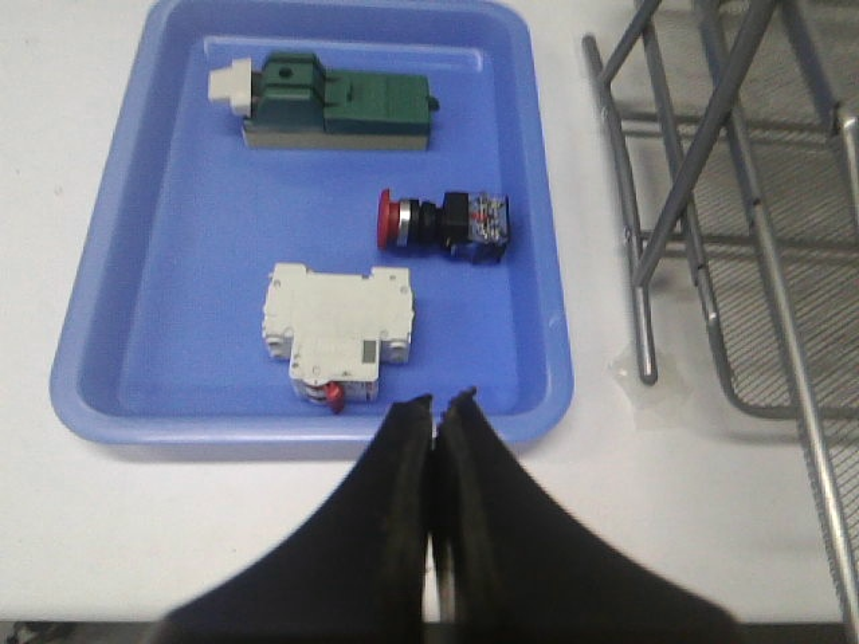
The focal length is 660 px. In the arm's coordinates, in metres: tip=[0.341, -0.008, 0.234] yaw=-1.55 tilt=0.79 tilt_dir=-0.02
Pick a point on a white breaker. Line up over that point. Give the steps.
White breaker: at (342, 334)
Where the gripper would land: (388, 559)
Gap right in the picture ≈ -0.029 m
Gap up in the picture ≈ 0.103 m
Picture right, in the arm's axes = (cos(yaw), sin(yaw)) = (cos(-1.55), sin(-1.55)) = (0.021, -1.000)
Picture up, in the arm's axes = (-sin(yaw), cos(yaw)) = (1.000, 0.021)
Move = gap right × picture right + gap up × picture up = -0.029 × (0.021, -1.000) + 0.103 × (1.000, 0.021) = (0.102, 0.031) m
Target = tip + move = (0.341, -0.008) + (0.102, 0.031) = (0.443, 0.023) m
Distance to move = √(0.102² + 0.031²) = 0.107 m
Already lined up (within 0.02 m)? 0.107 ≥ 0.02, so no
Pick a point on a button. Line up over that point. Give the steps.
Button: at (444, 222)
Where the gripper would land: (388, 559)
Gap right in the picture ≈ 0.023 m
Gap up in the picture ≈ 0.180 m
Picture right, in the arm's axes = (cos(yaw), sin(yaw)) = (cos(-1.55), sin(-1.55)) = (0.021, -1.000)
Picture up, in the arm's axes = (-sin(yaw), cos(yaw)) = (1.000, 0.021)
Move = gap right × picture right + gap up × picture up = 0.023 × (0.021, -1.000) + 0.180 × (1.000, 0.021) = (0.180, -0.019) m
Target = tip + move = (0.341, -0.008) + (0.180, -0.019) = (0.521, -0.027) m
Distance to move = √(0.180² + (-0.019)²) = 0.181 m
Already lined up (within 0.02 m)? 0.181 ≥ 0.02, so no
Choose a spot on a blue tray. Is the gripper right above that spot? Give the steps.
Blue tray: at (163, 242)
Where the gripper would land: (388, 559)
Gap right in the picture ≈ -0.137 m
Gap up in the picture ≈ 0.166 m
Picture right, in the arm's axes = (cos(yaw), sin(yaw)) = (cos(-1.55), sin(-1.55)) = (0.021, -1.000)
Picture up, in the arm's axes = (-sin(yaw), cos(yaw)) = (1.000, 0.021)
Move = gap right × picture right + gap up × picture up = -0.137 × (0.021, -1.000) + 0.166 × (1.000, 0.021) = (0.163, 0.140) m
Target = tip + move = (0.341, -0.008) + (0.163, 0.140) = (0.504, 0.132) m
Distance to move = √(0.163² + 0.140²) = 0.215 m
Lined up (within 0.02 m)? 0.215 ≥ 0.02, so no
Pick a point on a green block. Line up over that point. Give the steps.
Green block: at (342, 99)
Where the gripper would land: (388, 559)
Gap right in the picture ≈ -0.042 m
Gap up in the picture ≈ 0.263 m
Picture right, in the arm's axes = (cos(yaw), sin(yaw)) = (cos(-1.55), sin(-1.55)) = (0.021, -1.000)
Picture up, in the arm's axes = (-sin(yaw), cos(yaw)) = (1.000, 0.021)
Move = gap right × picture right + gap up × picture up = -0.042 × (0.021, -1.000) + 0.263 × (1.000, 0.021) = (0.262, 0.048) m
Target = tip + move = (0.341, -0.008) + (0.262, 0.048) = (0.603, 0.040) m
Distance to move = √(0.262² + 0.048²) = 0.266 m
Already lined up (within 0.02 m)? 0.266 ≥ 0.02, so no
